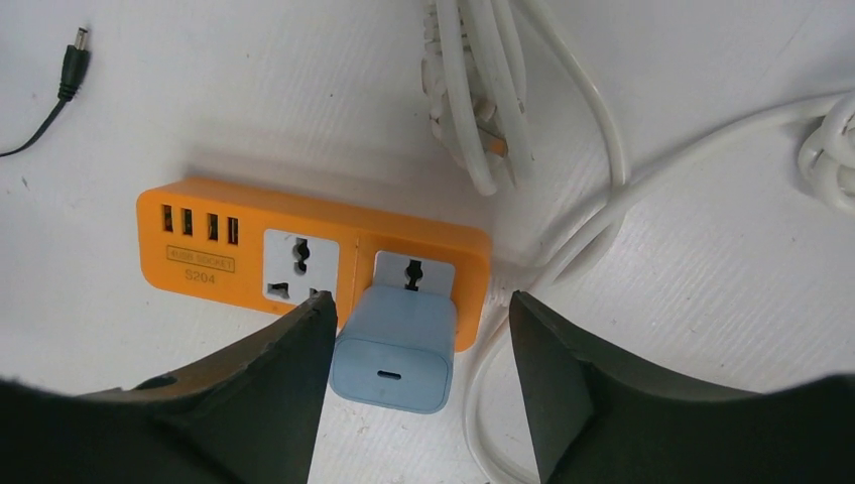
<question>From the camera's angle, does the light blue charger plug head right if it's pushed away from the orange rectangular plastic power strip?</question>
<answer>yes</answer>
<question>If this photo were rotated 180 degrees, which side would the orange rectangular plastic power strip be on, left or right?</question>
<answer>right</answer>
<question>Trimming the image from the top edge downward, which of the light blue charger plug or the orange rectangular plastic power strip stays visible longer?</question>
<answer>the light blue charger plug</answer>
